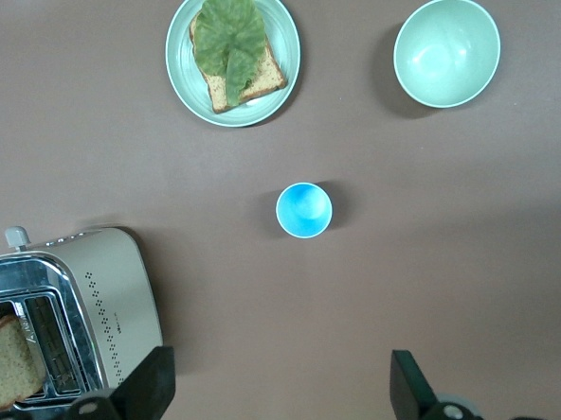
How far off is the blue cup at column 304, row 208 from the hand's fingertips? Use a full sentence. Right now, the blue cup at column 304, row 208 is 16.8 inches from the gripper tips.
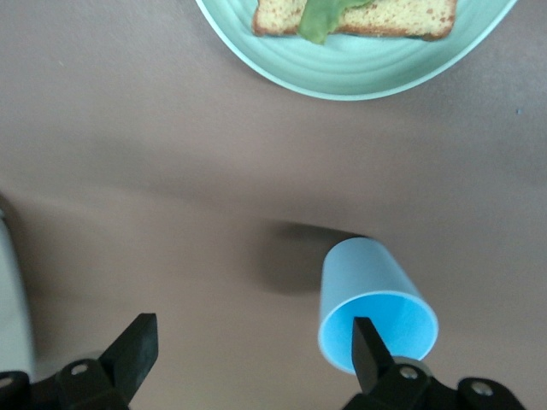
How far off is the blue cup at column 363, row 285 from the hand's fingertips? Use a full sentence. Right now, the blue cup at column 363, row 285 is 3.3 inches from the gripper tips.
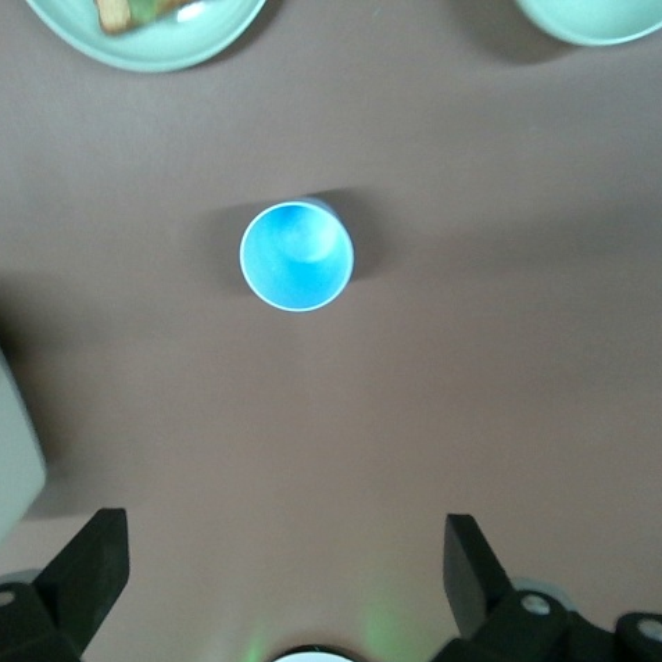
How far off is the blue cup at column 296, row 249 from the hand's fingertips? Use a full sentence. Right now, the blue cup at column 296, row 249 is 12.3 inches from the gripper tips.
